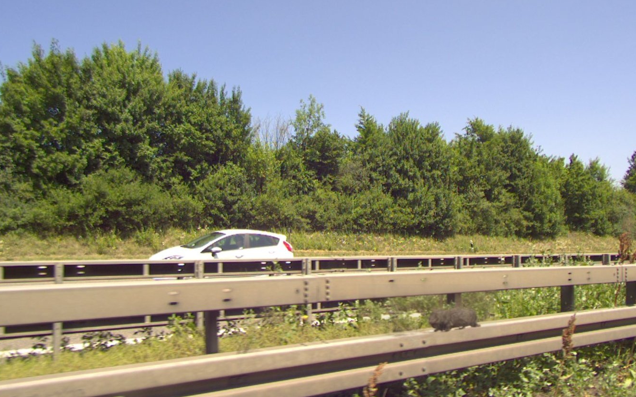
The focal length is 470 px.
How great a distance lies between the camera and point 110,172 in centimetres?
2432

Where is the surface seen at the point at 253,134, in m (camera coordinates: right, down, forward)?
(-4.07, -3.79, 29.37)

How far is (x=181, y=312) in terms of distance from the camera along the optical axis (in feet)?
9.03

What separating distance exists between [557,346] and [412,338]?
5.93 ft

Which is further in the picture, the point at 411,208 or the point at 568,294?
the point at 411,208

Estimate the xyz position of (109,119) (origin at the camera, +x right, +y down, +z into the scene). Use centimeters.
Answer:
(-1121, -408, 2504)

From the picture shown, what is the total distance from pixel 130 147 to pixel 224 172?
5.38 m

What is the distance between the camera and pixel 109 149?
986 inches

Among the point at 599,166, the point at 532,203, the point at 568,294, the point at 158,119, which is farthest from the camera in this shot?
the point at 599,166

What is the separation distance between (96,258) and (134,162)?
23.7 m

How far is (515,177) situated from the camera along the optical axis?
43146mm

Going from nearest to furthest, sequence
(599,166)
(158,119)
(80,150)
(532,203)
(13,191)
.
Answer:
(13,191), (80,150), (158,119), (532,203), (599,166)

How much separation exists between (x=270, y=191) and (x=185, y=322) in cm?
2743

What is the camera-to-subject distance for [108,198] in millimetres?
23715

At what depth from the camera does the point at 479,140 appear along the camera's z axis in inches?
1774

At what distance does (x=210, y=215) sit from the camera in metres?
27.4

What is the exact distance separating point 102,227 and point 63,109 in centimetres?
627

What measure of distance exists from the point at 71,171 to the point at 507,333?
80.9 feet

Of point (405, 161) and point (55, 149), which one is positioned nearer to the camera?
point (55, 149)

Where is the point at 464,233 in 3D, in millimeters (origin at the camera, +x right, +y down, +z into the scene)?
(11749, 2741, 38267)

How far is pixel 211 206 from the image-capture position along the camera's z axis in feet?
90.3

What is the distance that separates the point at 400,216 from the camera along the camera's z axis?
35002mm

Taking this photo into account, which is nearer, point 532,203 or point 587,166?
point 532,203
